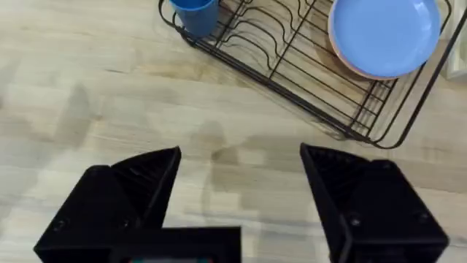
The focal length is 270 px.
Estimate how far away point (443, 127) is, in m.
0.48
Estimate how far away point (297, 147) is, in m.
0.47
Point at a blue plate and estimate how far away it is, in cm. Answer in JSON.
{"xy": [384, 30], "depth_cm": 45.4}
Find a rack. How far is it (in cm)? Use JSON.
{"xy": [268, 39], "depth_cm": 48.3}
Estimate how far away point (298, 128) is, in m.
0.47
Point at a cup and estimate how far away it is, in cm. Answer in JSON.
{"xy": [197, 11], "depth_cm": 36.0}
